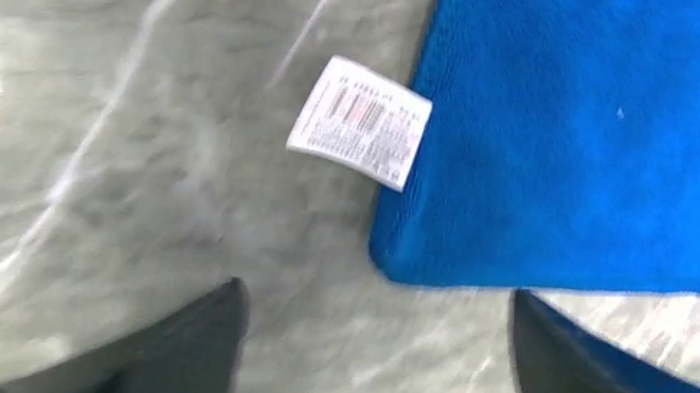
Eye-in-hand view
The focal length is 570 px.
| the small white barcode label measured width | 1.3 inches |
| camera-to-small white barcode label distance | 6.1 inches |
